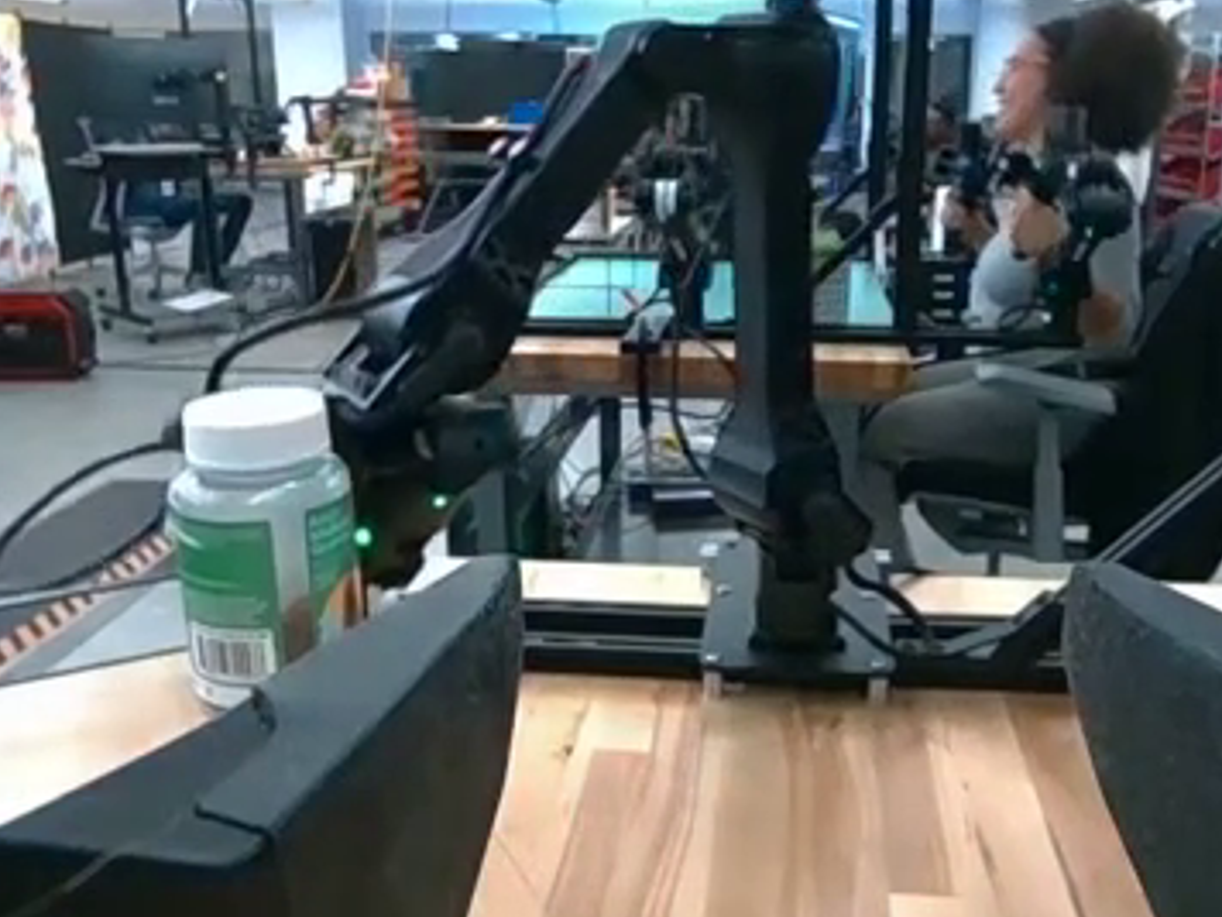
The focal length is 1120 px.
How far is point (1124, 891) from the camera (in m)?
0.55
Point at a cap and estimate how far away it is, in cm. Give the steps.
Location: (252, 427)
Edges: (183, 429), (327, 429)
Span in the image = 327 - 183 = 144 px
True span ~ 4.8 cm
Distance = focal length * true span / span in the image = 1120 * 4.8 / 144 = 37.3 cm
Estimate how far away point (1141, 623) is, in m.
0.09
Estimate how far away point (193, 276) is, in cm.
557.3
